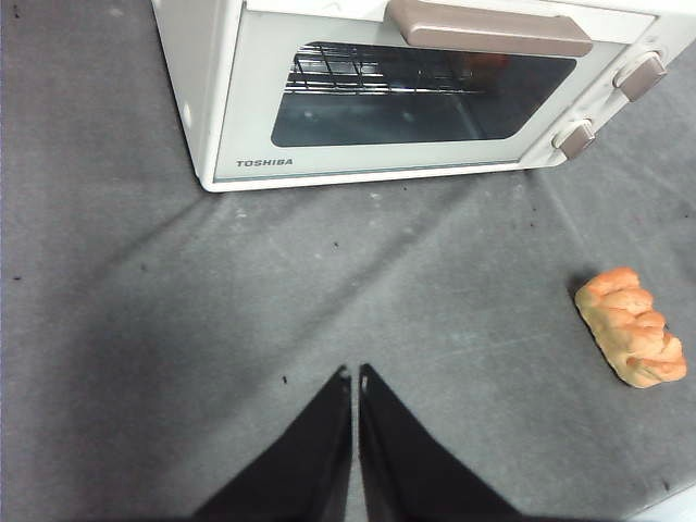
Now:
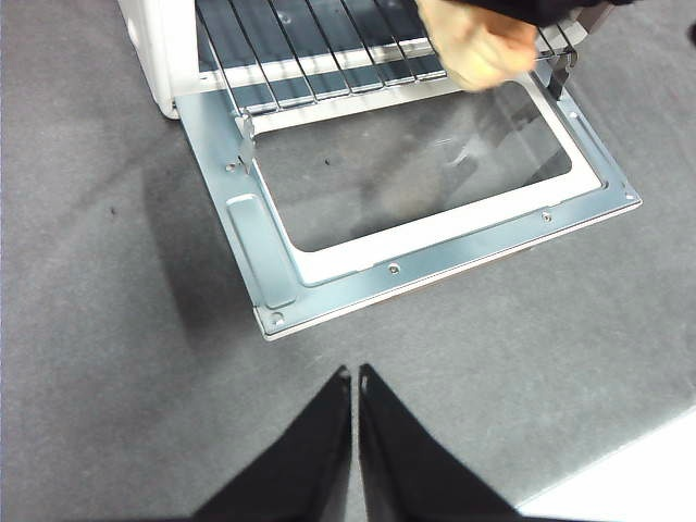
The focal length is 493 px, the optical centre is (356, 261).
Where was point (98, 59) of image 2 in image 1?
[145, 130]
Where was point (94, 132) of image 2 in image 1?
[133, 194]
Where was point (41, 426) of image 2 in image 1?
[52, 466]
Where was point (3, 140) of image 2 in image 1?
[50, 192]
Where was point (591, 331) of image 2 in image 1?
[559, 423]
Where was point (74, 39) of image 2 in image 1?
[125, 110]
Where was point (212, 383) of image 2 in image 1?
[215, 439]
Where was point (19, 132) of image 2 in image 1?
[65, 186]
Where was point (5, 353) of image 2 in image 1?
[27, 392]
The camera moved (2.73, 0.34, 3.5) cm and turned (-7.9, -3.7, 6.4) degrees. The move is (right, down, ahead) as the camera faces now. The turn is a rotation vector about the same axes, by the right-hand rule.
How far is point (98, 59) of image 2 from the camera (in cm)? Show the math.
Same point in image 1: (145, 130)
Lens distortion: small
Without the rotation = (145, 130) rotated by (7.9, 3.7, -6.4) degrees = (156, 82)
Shift in x = 156 − 98 = 58 px
Pixels from centre = 156 − 356 = -200 px
Depth = (focal length × move right − pixels from centre × move ahead) ÷ shift = (493 × 2.73 − (-200) × 3.5) ÷ 58 = (1345.89 − (-700)) ÷ 58 = 2045.89 ÷ 58 = 35.3 cm
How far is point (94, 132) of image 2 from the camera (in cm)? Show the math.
Same point in image 1: (133, 194)
Lens distortion: small
Without the rotation = (133, 194) rotated by (7.9, 3.7, -6.4) degrees = (156, 150)
Shift in x = 156 − 94 = 62 px
Pixels from centre = 156 − 356 = -200 px
Depth = (focal length × move right − pixels from centre × move ahead) ÷ shift = (493 × 2.73 − (-200) × 3.5) ÷ 62 = (1345.89 − (-700)) ÷ 62 = 2045.89 ÷ 62 = 33.0 cm
